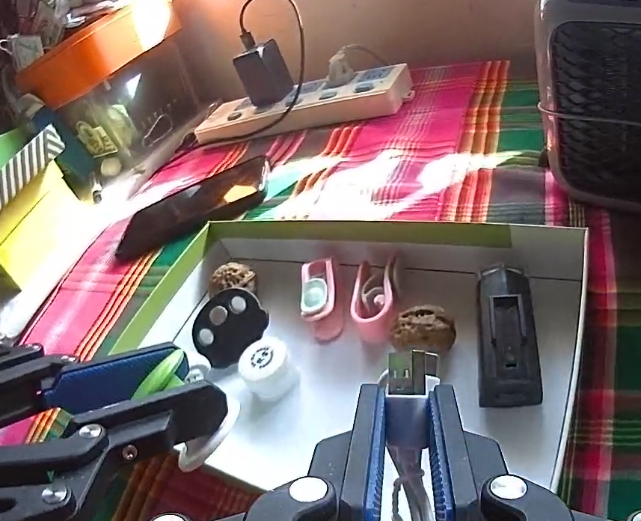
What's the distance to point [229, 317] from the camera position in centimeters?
25.2 cm.
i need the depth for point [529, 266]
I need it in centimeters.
21.2 cm.
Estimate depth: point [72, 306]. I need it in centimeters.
39.6 cm.
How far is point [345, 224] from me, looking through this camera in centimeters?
25.1 cm.
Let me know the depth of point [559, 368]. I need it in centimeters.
17.5 cm.
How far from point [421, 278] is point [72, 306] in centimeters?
33.2 cm.
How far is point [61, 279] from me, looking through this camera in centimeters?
47.1 cm.
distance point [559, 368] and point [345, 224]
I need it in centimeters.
13.4 cm.
